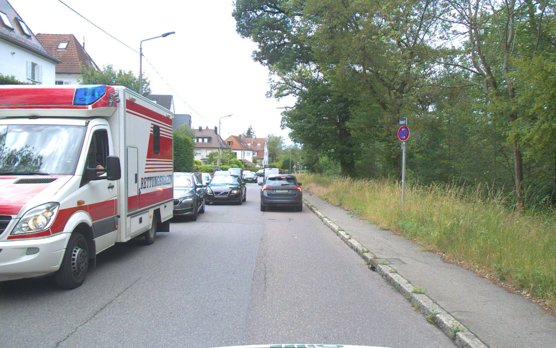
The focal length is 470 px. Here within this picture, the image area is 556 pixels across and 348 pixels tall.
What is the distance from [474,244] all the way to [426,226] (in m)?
2.76

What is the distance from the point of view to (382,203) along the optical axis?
14742mm

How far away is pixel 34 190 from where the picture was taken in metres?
5.62

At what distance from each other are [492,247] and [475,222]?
61 cm

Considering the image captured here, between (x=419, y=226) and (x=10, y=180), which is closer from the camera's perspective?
(x=10, y=180)

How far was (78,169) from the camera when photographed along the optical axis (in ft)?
20.2

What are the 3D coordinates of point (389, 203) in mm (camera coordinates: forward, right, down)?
(14414, 3290, 949)

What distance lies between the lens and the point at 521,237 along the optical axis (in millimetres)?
7209

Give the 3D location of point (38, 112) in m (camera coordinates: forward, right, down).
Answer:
(6.78, -3.53, -0.81)

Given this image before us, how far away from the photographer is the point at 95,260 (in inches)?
260

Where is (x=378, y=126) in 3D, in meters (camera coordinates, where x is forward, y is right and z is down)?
(22.39, 4.60, -2.03)

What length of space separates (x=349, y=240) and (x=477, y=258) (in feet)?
11.7

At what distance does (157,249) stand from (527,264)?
6.49 m

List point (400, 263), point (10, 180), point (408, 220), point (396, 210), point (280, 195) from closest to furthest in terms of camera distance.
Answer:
point (10, 180), point (400, 263), point (408, 220), point (396, 210), point (280, 195)

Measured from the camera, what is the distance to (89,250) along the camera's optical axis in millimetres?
6347

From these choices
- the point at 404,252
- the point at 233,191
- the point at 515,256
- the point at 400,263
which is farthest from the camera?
the point at 233,191

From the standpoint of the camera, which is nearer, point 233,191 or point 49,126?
point 49,126

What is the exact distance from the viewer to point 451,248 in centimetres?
833

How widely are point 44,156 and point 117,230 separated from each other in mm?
1657

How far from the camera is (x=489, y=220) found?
27.0ft

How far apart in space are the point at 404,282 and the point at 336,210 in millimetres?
12624

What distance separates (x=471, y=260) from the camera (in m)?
7.66

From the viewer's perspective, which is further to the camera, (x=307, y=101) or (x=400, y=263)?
(x=307, y=101)
